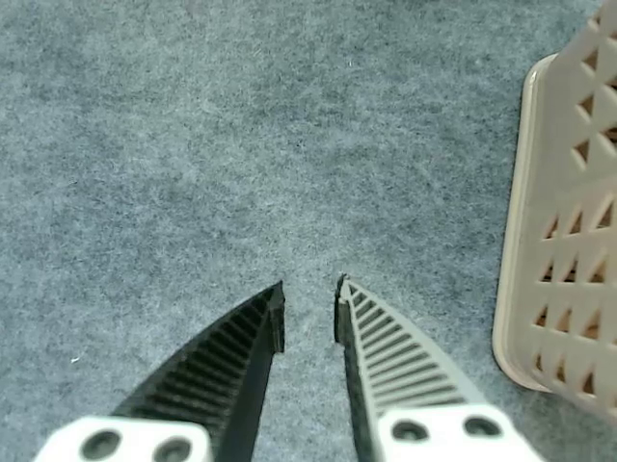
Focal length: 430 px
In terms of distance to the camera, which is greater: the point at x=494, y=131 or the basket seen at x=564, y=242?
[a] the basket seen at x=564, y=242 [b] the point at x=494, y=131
[b]

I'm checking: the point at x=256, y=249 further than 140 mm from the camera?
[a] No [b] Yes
[b]

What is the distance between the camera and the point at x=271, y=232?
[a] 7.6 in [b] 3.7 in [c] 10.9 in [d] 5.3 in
[a]

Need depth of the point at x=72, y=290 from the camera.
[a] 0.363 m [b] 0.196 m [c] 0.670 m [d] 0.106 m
[b]

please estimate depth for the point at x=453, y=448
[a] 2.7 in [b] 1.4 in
[a]

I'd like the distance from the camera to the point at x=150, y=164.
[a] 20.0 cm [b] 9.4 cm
[a]

